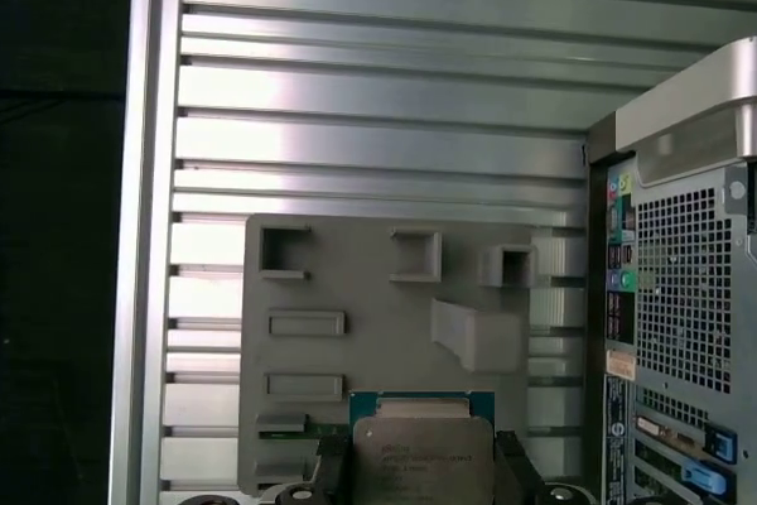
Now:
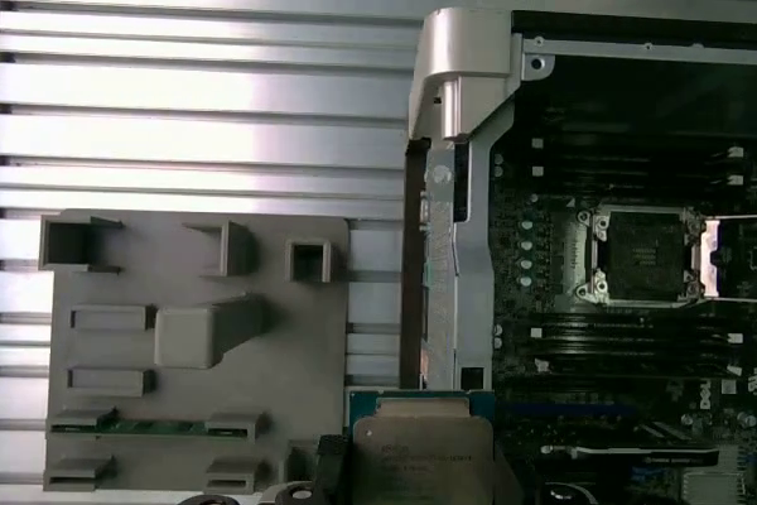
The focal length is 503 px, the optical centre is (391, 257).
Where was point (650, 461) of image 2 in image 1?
out of view
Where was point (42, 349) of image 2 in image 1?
[225, 355]
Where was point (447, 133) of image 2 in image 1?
[745, 152]
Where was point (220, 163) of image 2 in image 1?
[404, 170]
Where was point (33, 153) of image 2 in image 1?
[215, 157]
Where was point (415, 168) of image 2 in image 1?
[597, 178]
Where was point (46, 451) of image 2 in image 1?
[237, 457]
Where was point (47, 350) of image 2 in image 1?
[233, 356]
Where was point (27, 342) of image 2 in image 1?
[208, 348]
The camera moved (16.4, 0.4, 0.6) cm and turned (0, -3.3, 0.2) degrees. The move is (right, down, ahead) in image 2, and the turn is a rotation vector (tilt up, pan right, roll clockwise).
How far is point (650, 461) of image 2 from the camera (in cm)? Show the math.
Match in image 1: out of view, so can't triangulate
Depth by eye ≈ 29.8 cm
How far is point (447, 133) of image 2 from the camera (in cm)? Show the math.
Match in image 1: (745, 152)
Lens distortion: small
Without the rotation = (745, 152) rotated by (0, 3.3, -0.2) degrees = (790, 146)
Disparity in x = 790 - 447 = 343 px
Pixels from centre = 790 - 391 = 399 px
Depth = (focal length * move right - pixels from centre * move ahead) / disparity = (503 * 16.4 - 399 * 0.6) / 343 = (8249.2 - 239.4) / 343 = 8009.8 / 343 = 23.4 cm
